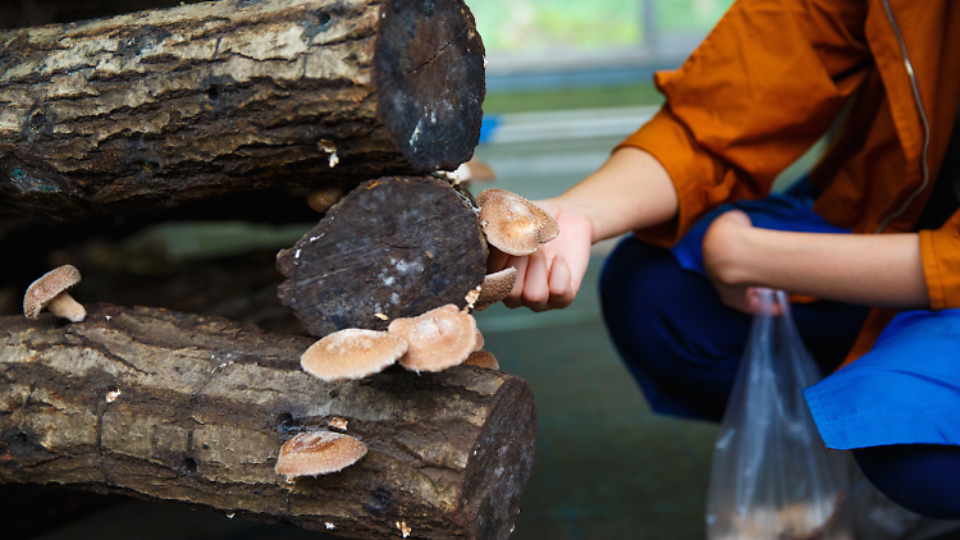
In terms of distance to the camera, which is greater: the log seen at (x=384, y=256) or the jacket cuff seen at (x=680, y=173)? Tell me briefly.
Farther: the jacket cuff
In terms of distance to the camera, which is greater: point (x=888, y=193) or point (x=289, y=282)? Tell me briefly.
Farther: point (x=888, y=193)
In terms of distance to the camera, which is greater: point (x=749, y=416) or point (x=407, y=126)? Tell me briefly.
Farther: point (x=749, y=416)
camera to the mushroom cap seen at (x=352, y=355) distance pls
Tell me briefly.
Around 50.3 centimeters.
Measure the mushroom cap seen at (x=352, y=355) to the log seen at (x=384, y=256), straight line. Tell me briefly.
Roughly 7.6 centimeters.
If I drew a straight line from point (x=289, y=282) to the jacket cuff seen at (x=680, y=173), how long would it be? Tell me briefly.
Close to 39.2 centimeters.
